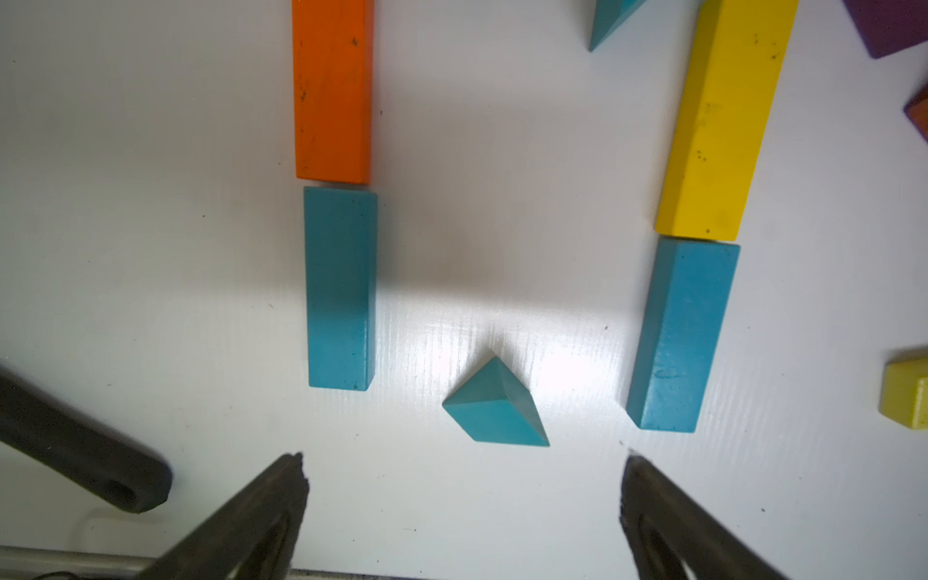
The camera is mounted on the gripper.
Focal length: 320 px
Prompt: Is the gripper lined up with the teal wedge at pixel (494, 407) to within 2 inches?
Response: Yep.

Prompt: How far does the arm still need to advance before the fingertips are even with the teal wedge at pixel (494, 407) (inches)?
Response: 1.7

